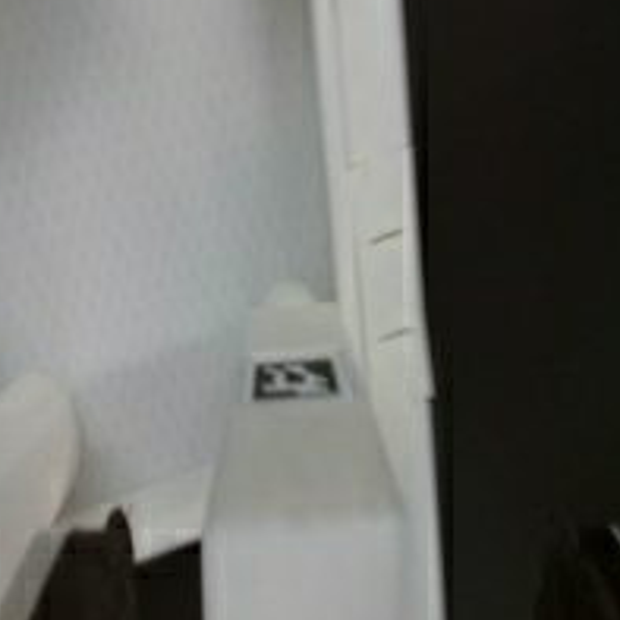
> I'd like to know which is nearer the camera: pixel (448, 332) or pixel (347, 212). Return JSON.
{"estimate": "pixel (347, 212)"}
> Tell me how far into the scene pixel (240, 590) sits, measured from the camera. (in cm) Return JSON.
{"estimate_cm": 8.0}
> how about pixel (347, 196), is it farther than 30 centimetres from the camera
Return JSON.
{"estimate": false}
> Depth estimate for pixel (209, 162), please. (in cm) Return JSON.
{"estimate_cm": 19.0}
